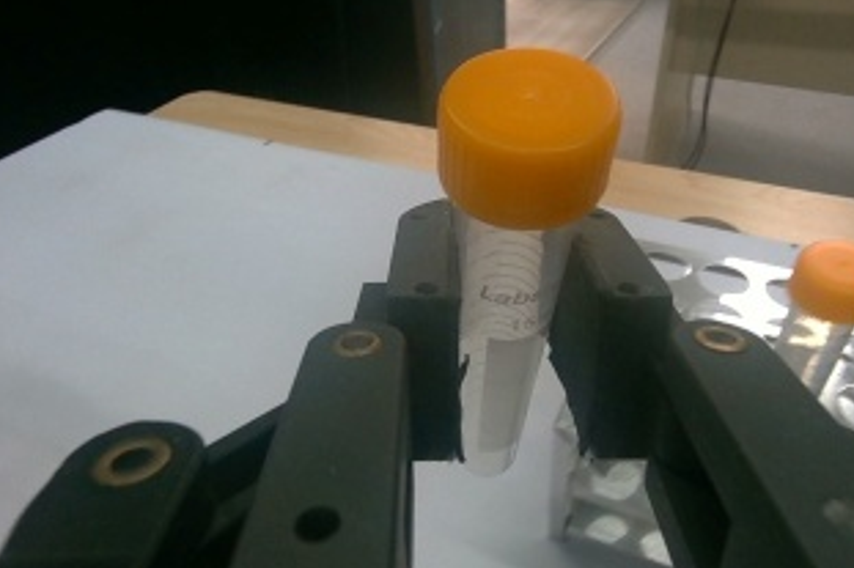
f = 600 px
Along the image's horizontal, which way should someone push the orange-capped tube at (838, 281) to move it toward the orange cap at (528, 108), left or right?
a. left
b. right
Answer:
a
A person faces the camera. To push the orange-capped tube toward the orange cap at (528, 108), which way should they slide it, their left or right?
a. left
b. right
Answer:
b
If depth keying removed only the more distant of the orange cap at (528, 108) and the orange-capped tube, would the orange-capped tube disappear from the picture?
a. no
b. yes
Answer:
b
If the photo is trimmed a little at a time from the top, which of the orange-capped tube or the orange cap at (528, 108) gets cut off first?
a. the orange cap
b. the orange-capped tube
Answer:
a
